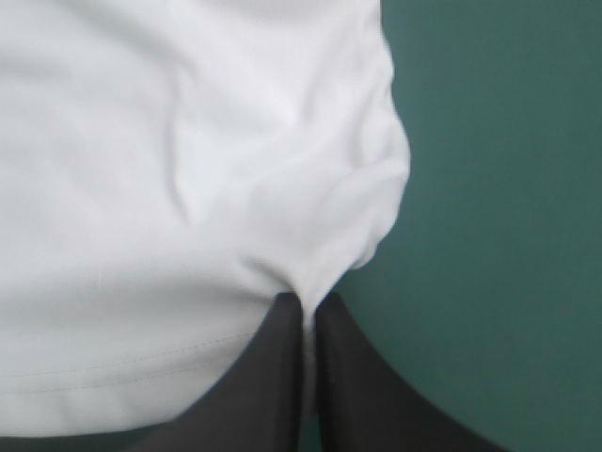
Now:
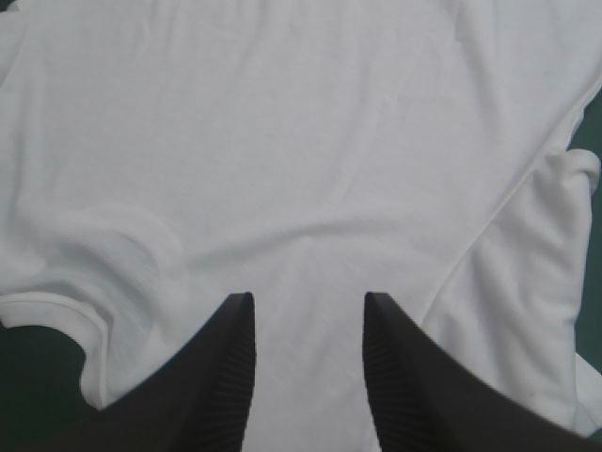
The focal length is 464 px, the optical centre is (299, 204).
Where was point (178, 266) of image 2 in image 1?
out of view
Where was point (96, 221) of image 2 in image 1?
out of view
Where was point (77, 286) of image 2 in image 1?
out of view
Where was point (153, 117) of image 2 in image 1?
out of view
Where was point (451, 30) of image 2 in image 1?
out of view
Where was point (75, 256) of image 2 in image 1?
out of view
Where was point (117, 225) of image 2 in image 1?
out of view
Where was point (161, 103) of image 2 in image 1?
out of view
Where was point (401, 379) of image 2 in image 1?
on the gripper
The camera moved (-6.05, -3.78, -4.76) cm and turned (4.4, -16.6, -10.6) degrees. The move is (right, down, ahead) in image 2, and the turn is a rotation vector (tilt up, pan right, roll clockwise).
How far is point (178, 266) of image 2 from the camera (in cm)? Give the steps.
In image 1: out of view, so can't triangulate
Estimated depth: about 34.0 cm
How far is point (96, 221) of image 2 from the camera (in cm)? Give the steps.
In image 1: out of view, so can't triangulate
Estimated depth: about 37.3 cm
